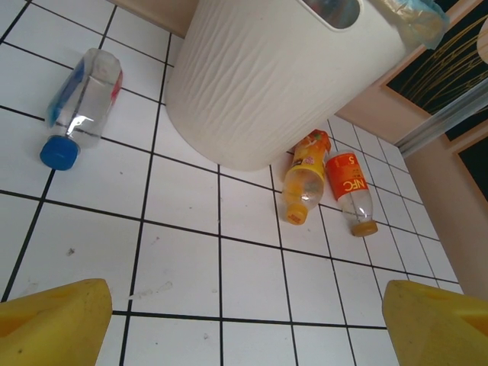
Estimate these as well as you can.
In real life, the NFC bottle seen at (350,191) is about 0.15m long.
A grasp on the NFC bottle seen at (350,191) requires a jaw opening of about 0.06m.
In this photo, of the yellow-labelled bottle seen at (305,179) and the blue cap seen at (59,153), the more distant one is the yellow-labelled bottle.
